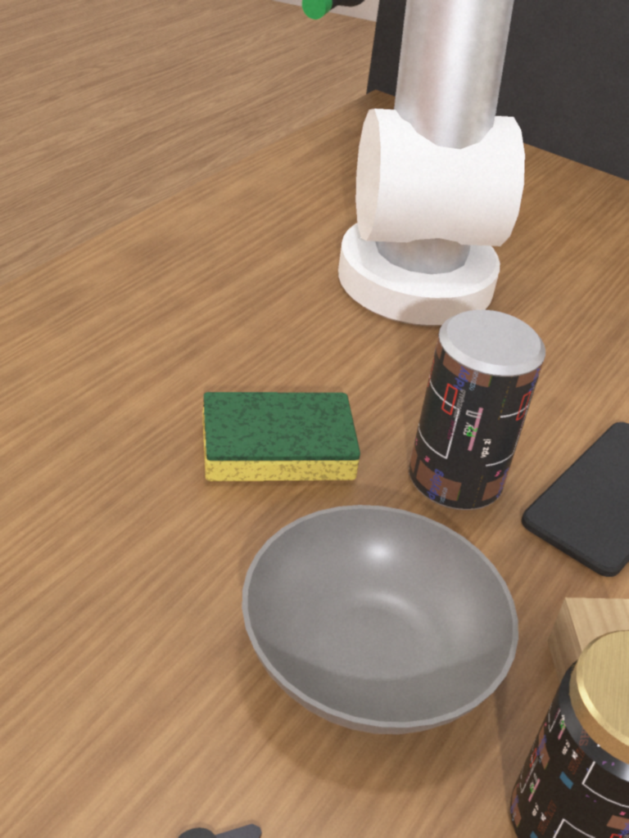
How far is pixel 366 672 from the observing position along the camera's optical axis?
0.554 m

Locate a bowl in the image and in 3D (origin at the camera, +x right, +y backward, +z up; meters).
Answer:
(379,619), at (0.038, -0.583, -0.117)

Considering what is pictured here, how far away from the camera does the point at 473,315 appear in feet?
2.048

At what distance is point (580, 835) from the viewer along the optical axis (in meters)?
0.446

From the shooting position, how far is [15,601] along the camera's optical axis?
571 millimetres

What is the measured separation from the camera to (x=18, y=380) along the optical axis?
719mm

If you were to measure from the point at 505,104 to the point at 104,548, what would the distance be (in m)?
0.749

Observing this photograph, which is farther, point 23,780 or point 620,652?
point 23,780

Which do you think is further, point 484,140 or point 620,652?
point 484,140

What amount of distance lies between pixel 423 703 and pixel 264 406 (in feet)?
0.786

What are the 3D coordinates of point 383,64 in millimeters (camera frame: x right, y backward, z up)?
(82, -1176, 420)

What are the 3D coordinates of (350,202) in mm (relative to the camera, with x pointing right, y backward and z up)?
(35, -976, 213)

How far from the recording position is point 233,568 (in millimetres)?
606

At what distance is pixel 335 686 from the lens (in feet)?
1.786

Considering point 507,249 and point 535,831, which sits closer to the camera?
point 535,831

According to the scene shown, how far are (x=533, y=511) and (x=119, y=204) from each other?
198.5cm

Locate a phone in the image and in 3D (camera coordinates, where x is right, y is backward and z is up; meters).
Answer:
(589,506), at (0.185, -0.669, -0.059)

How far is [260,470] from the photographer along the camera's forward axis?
0.657 meters

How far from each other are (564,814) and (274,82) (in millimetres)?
2962
